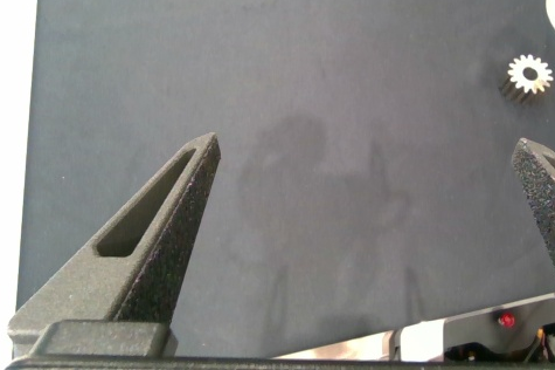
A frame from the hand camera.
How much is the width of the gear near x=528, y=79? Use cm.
About 3.6 cm across.
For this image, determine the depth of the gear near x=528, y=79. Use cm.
Somewhere near 37.0 cm.
